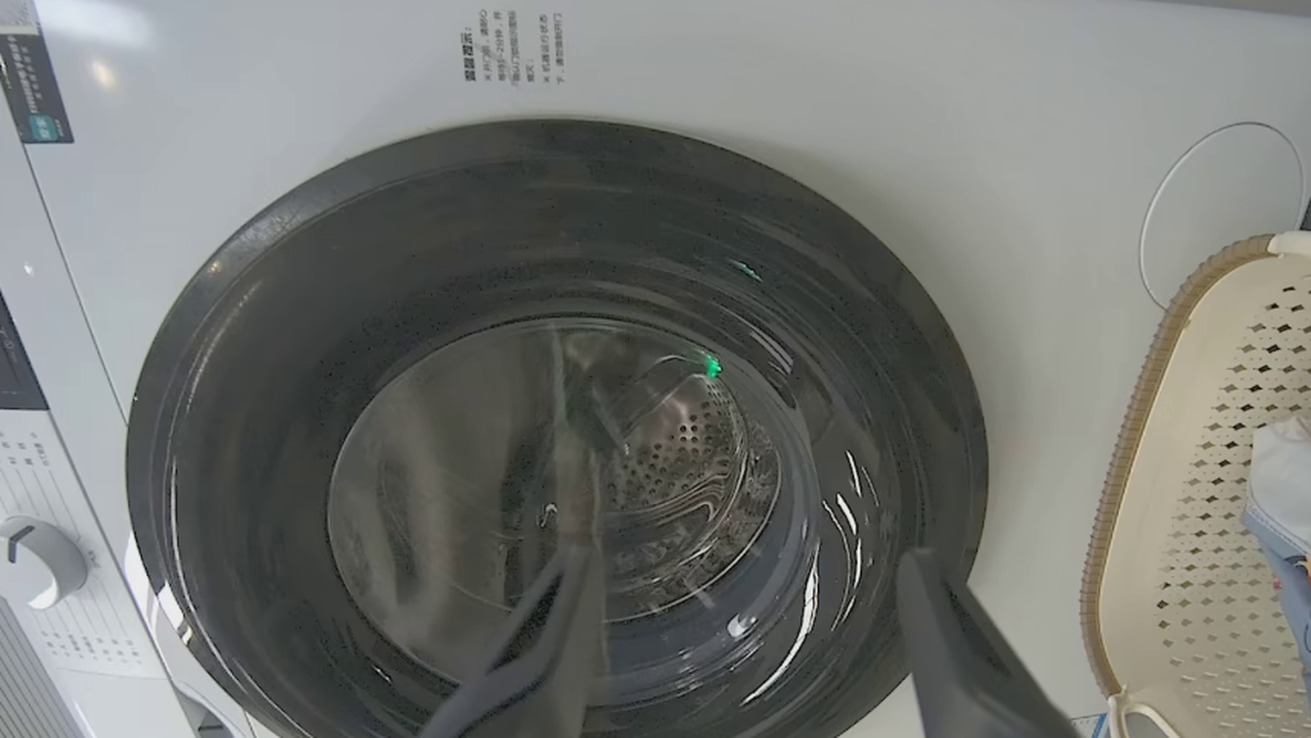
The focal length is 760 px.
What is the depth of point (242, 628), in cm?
41.2
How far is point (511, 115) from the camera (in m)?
0.34
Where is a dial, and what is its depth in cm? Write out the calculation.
Position in the image: (31, 564)
Opposite edges: (4, 521), (58, 601)
Span in pixels = sqrt((58 - 4)^2 + (601 - 521)^2) = 97 px
Physical span ≈ 5.2 cm
Distance from the camera = focal length * physical span / span in pixels = 760 * 5.2 / 97 = 40.7 cm
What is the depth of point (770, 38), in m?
0.34
